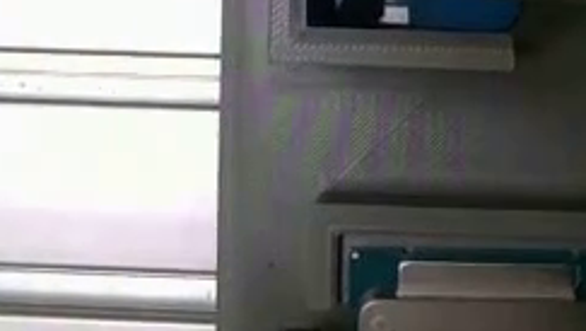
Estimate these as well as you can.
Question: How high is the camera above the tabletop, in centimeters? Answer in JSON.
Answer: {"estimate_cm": 16.7}

